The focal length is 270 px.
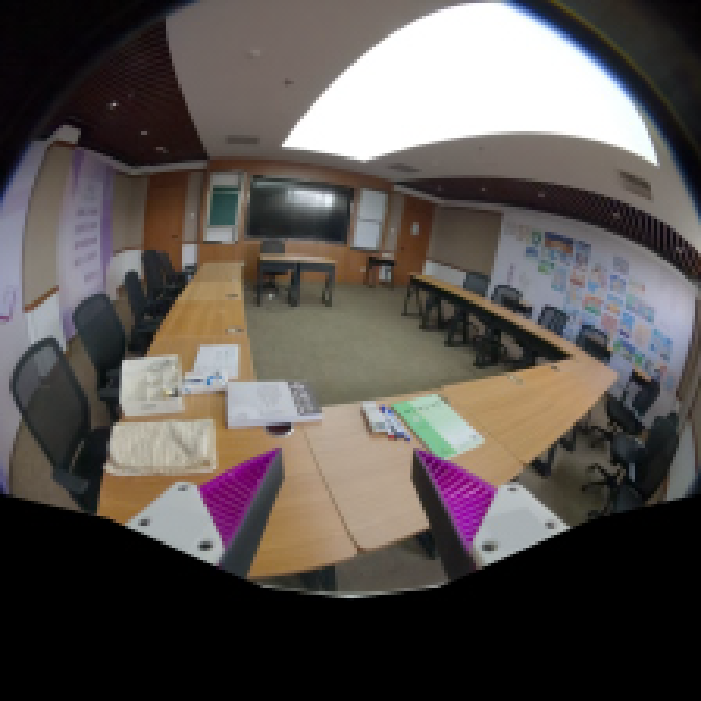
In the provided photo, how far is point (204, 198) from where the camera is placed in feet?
13.83

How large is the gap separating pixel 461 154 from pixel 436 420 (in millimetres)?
3770

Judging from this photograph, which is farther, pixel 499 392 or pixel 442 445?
pixel 499 392

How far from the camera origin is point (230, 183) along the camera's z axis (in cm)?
428.8

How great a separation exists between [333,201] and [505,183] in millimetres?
3603

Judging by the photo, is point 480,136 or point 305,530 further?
point 480,136

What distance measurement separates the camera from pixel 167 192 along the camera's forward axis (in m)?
3.81

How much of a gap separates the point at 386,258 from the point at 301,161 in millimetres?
3039

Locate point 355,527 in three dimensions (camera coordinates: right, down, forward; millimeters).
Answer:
(9, 375, 489)

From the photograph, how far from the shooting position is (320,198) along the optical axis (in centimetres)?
522.3

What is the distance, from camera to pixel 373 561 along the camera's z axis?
39.52 inches

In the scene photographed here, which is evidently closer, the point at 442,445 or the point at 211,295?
the point at 442,445

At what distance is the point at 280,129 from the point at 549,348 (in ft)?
13.92

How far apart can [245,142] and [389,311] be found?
3876 millimetres

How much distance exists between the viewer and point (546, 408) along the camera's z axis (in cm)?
102.8

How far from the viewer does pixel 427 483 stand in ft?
0.37

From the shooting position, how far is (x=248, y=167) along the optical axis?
13.916 feet

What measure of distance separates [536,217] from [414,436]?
570.0cm

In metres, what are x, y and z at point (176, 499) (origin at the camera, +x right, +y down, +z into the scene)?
(-0.069, 0.059, 0.079)

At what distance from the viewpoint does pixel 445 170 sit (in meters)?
3.80

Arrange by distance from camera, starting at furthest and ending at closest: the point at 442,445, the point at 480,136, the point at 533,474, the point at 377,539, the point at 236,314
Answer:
the point at 480,136, the point at 533,474, the point at 236,314, the point at 442,445, the point at 377,539

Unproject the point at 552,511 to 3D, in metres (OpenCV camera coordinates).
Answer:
(1.430, 1.152, 1.242)

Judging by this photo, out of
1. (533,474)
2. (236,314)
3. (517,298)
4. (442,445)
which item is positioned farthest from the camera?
(517,298)
